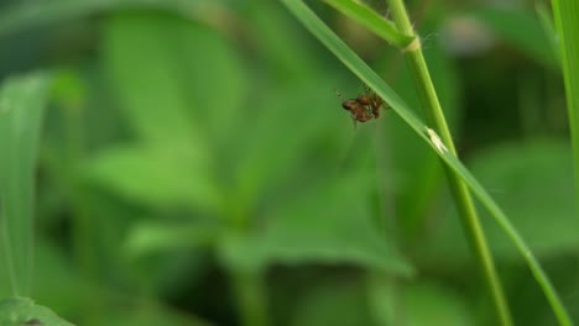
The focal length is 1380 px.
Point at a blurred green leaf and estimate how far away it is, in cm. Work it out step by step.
Location: (319, 232)
Endpoints: (223, 242), (371, 225)
Size in pixels = √((371 - 223)² + (242 - 225)²) = 149 px
Real size ≈ 4.2 cm
Depth = focal length × real size / size in pixels = 1380 × 4.2 / 149 = 38.9 cm
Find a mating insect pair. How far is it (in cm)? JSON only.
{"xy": [363, 106], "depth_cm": 29.1}
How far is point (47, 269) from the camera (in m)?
0.434
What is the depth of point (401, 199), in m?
0.430
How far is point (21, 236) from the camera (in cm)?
30.2
